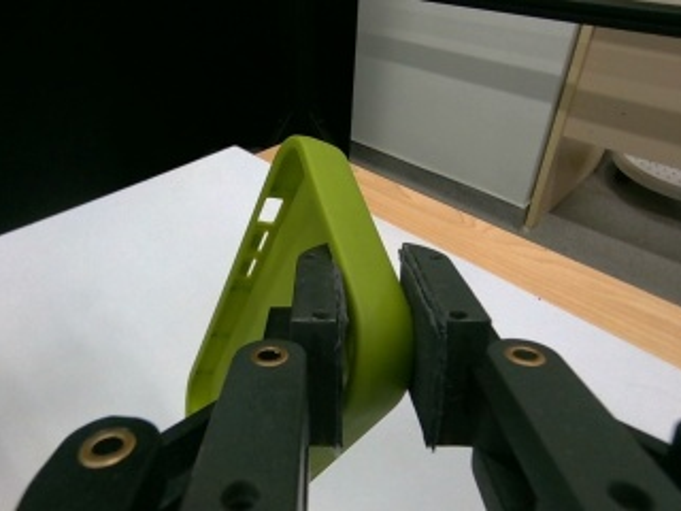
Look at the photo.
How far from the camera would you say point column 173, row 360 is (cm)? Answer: 31.8 centimetres
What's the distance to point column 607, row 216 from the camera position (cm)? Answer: 160.7 centimetres
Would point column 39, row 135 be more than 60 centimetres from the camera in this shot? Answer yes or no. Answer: Yes
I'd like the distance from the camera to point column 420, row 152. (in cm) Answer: 169.0 centimetres
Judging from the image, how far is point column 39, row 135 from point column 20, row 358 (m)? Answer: 0.866 metres
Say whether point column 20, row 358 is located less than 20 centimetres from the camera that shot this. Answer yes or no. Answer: No
